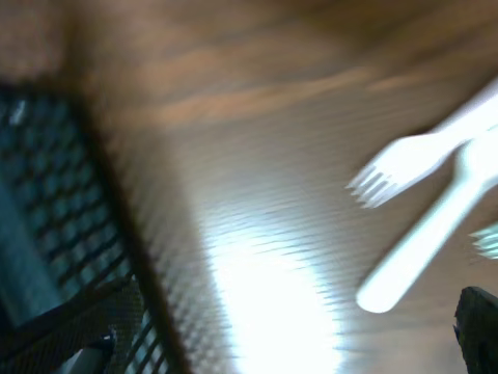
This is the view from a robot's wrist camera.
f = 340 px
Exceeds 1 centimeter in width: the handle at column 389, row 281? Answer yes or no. yes
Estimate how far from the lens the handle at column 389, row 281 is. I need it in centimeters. I'd say 23.0 centimeters.
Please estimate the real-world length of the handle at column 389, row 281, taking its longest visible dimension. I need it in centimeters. It comes to about 11.0 centimeters.
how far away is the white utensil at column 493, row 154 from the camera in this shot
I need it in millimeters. Around 210 millimeters.
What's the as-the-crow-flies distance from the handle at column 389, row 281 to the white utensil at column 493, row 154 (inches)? It comes to 4.2 inches.
